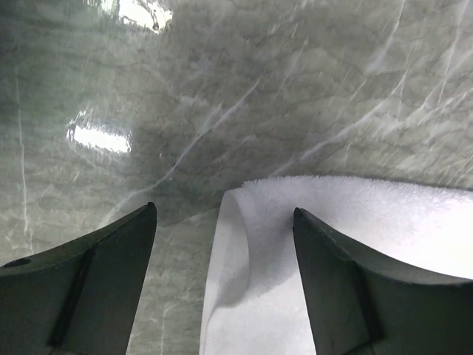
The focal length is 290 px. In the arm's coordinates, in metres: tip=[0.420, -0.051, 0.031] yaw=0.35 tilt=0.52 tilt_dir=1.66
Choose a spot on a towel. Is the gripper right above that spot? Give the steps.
Towel: at (417, 225)
Going straight down, the gripper lands at: (221, 200)
Gap right in the picture ≈ 0.117 m
Gap up in the picture ≈ -0.017 m
Picture right, in the arm's axes = (cos(yaw), sin(yaw)) = (cos(0.35), sin(0.35)) = (0.939, 0.343)
Picture up, in the arm's axes = (-sin(yaw), cos(yaw)) = (-0.343, 0.939)
Move = gap right × picture right + gap up × picture up = 0.117 × (0.939, 0.343) + (-0.017) × (-0.343, 0.939) = (0.116, 0.024) m
Target = tip + move = (0.420, -0.051) + (0.116, 0.024) = (0.536, -0.027) m
Distance to move = √(0.116² + 0.024²) = 0.118 m
Lined up (within 0.02 m)? 0.118 ≥ 0.02, so no
